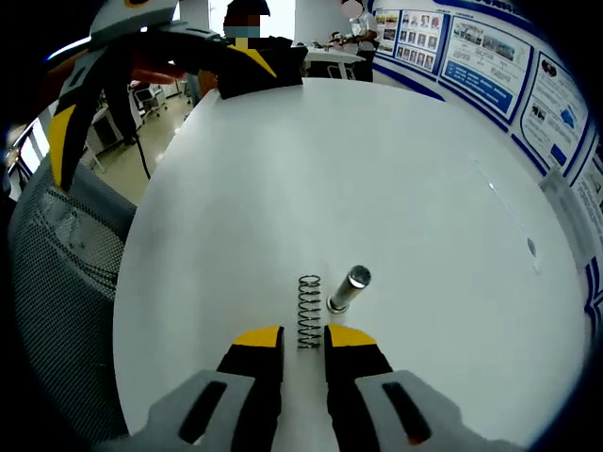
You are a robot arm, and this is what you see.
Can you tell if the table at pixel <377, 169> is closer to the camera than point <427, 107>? yes
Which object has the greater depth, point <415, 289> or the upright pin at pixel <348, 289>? point <415, 289>
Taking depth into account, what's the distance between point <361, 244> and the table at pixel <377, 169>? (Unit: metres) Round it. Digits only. 0.11
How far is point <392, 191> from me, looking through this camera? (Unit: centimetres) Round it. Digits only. 21
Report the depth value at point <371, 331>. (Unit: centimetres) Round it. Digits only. 13
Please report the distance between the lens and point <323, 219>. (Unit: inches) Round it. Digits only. 7
